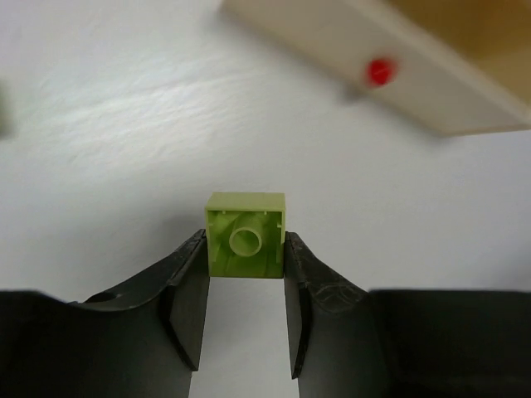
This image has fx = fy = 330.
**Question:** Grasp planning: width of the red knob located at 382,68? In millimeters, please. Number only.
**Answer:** 19

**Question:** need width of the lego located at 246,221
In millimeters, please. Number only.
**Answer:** 31

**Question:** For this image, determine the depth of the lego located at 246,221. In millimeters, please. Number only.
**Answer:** 132

